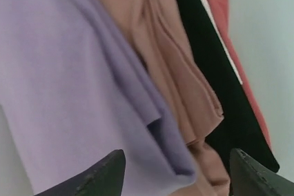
[request] If the gripper moves 10 centimetres in the direction it points, is it still short of the lavender t-shirt near (60, 81), or not?
[reply] no
[request] How far do I need to slide sideways to line up with the lavender t-shirt near (60, 81)? Roughly is fine.
[reply] left by 8 centimetres
